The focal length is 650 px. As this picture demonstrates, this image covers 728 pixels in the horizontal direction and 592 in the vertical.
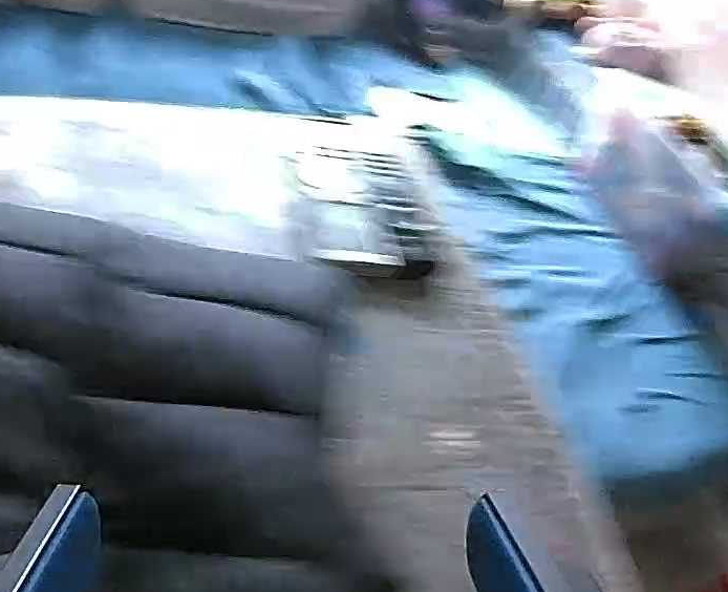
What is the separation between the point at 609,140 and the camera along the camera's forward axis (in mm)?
1231

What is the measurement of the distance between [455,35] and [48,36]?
42.29 inches

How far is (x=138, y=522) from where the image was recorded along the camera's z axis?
14.4 centimetres

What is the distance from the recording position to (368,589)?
15.5 cm

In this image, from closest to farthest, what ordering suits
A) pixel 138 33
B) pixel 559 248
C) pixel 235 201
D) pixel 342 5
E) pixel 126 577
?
pixel 126 577
pixel 235 201
pixel 559 248
pixel 138 33
pixel 342 5

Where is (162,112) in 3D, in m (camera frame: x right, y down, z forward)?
(-0.138, -0.129, 0.420)

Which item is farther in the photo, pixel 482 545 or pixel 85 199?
pixel 85 199

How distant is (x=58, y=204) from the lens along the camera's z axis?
32.0 centimetres

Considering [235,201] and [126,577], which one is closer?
[126,577]

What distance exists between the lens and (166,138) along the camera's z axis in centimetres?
39.9

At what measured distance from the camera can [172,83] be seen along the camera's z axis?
117.6cm

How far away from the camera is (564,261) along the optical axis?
1046 millimetres

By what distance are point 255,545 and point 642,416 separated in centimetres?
81.0

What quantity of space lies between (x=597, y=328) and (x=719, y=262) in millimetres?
349

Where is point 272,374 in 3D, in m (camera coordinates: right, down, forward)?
(-0.026, 0.023, 0.184)

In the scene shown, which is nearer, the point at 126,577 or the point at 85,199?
the point at 126,577

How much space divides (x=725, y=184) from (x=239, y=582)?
1.165 meters

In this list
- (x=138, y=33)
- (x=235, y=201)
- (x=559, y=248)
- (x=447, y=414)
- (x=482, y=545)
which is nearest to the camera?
(x=482, y=545)

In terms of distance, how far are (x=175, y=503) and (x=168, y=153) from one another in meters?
0.290

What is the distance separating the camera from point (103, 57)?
1184mm

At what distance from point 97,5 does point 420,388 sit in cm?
149.0

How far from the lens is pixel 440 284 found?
1.234 feet

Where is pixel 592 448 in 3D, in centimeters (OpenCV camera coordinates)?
(29.6, 19.0, 77.0)
